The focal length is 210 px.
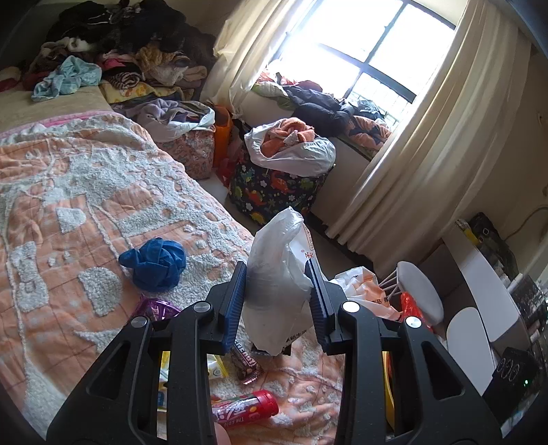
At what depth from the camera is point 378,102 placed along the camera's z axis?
1633 millimetres

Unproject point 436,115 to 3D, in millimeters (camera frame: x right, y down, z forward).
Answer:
(937, -607, 830)

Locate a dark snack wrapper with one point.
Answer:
(245, 367)

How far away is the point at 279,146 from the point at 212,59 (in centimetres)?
107.2

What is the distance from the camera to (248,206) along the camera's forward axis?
1.22 metres

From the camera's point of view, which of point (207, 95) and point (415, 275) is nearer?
point (415, 275)

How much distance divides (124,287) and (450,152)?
59.27 inches

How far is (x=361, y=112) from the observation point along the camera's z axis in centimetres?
127.2

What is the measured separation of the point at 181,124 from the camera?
98.8 cm

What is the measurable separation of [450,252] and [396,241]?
1.279 ft

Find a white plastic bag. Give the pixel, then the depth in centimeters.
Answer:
[277, 274], 9.8 centimeters

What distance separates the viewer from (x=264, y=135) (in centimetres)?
106.2

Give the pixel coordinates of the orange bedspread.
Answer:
(85, 191)

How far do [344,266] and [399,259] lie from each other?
1.269ft

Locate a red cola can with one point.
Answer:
(245, 408)

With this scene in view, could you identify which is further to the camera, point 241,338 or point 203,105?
point 203,105

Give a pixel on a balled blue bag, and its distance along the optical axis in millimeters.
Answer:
[153,264], 200 millimeters

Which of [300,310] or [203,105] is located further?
[203,105]

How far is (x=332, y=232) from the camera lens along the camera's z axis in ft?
4.35

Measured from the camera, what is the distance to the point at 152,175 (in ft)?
1.15

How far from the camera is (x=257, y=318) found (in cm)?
10.8

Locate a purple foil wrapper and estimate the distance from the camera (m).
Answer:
(157, 308), 0.184 m

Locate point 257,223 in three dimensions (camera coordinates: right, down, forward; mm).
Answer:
(-98, 8, 1266)
